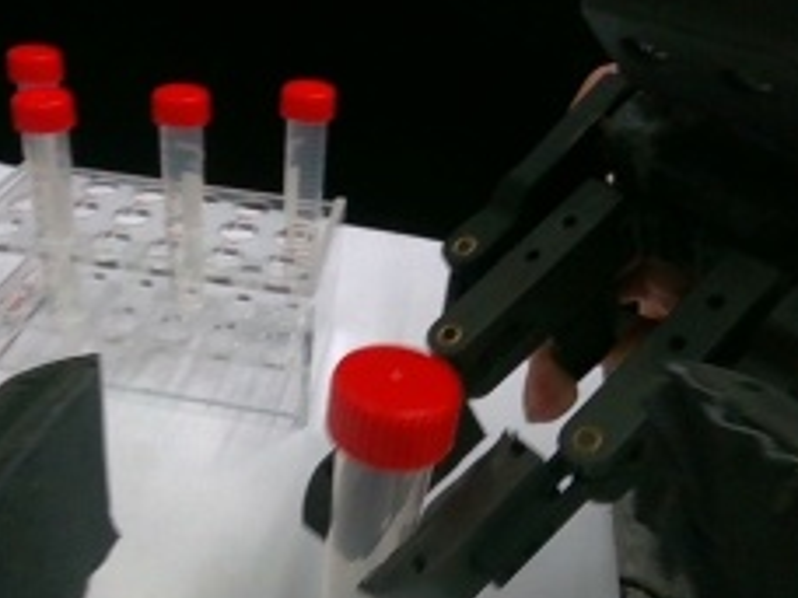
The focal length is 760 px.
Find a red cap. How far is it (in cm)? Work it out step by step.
Location: (393, 386)
Edge pixels: (329, 397), (457, 419)
Apparent span = √((457 − 329)² + (419 − 397)²) = 130 px
Real span ≈ 2.0 cm
Distance from the camera = focal length × real span ÷ apparent span = 760 × 2.0 ÷ 130 = 11.7 cm
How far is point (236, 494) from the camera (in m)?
0.301
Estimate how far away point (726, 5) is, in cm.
11.1
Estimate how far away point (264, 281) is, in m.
0.300
